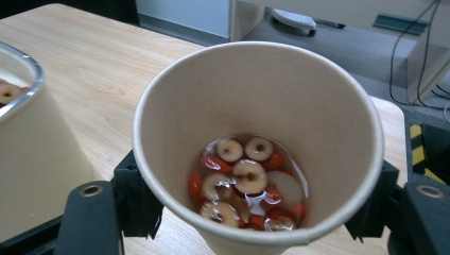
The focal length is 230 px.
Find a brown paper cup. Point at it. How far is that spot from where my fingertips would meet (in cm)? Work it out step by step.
Where the fingertips would meet: at (242, 140), depth ≈ 11.2 cm
Brown paper cup: at (255, 106), depth ≈ 12.6 cm
Ahead = object depth - fingertip depth = 12.6 - 11.2 = 1.4 cm
Right of the fingertips ≈ 0.8 cm
Down from the fingertips ≈ -1.8 cm
Total distance = sqrt(ahead^2 + right^2 + down^2) = sqrt(1.4^2 + 0.8^2 + (-1.8)^2) = 2.4 cm
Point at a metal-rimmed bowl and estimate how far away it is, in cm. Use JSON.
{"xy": [21, 154], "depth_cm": 15.3}
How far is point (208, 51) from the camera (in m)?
0.094
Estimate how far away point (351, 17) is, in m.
1.178
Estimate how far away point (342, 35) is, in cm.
182.2
